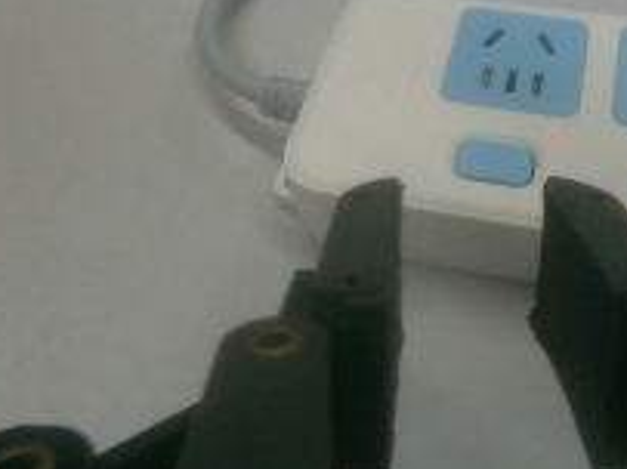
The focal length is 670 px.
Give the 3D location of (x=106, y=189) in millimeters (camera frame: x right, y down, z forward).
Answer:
(-58, -13, 203)

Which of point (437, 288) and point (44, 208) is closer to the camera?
point (437, 288)

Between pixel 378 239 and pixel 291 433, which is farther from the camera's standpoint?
pixel 378 239

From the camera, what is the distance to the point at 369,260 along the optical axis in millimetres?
83

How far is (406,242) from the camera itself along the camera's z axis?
0.530 feet

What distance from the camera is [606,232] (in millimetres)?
81

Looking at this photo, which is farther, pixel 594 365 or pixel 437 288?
pixel 437 288

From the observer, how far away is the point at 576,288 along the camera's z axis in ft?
0.27

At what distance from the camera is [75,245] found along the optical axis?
0.20m

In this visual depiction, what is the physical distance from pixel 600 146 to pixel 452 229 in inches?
1.55

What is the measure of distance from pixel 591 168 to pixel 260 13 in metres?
0.13

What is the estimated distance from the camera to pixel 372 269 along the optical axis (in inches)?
3.18

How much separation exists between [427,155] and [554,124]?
0.102 feet

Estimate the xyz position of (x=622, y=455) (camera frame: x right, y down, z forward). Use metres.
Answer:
(0.036, 0.026, 0.076)

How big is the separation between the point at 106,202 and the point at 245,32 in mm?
74

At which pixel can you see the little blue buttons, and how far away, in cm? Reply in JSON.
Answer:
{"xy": [495, 158], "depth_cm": 14.9}

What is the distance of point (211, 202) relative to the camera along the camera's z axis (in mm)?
194

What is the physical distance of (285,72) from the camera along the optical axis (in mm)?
216
